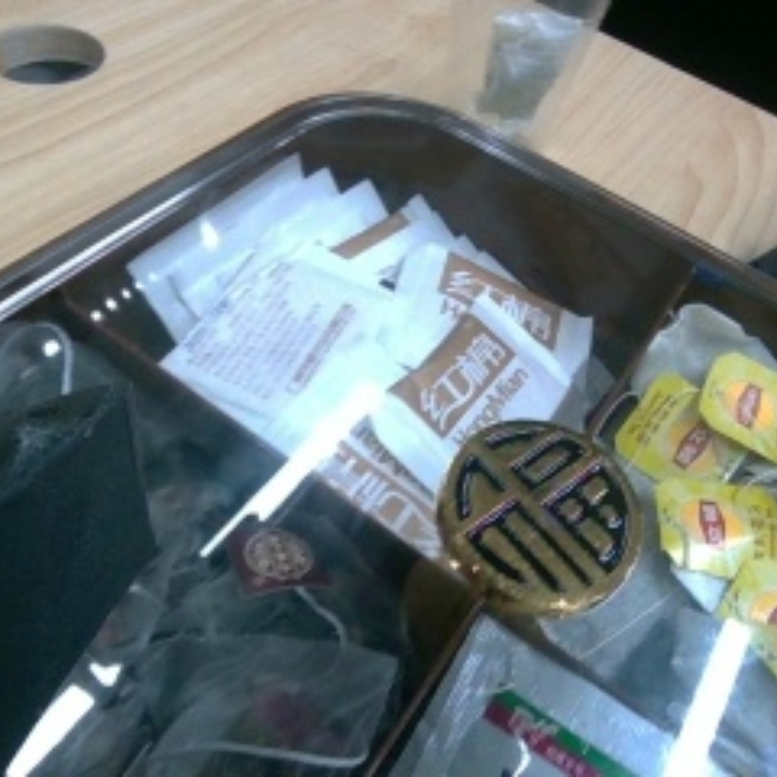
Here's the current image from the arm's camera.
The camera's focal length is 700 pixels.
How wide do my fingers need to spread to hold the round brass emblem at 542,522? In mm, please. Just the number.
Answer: 31
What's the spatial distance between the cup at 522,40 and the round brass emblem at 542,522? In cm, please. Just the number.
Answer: 24.4
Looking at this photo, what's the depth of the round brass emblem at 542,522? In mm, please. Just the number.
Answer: 106
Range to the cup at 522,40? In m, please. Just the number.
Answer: 0.287
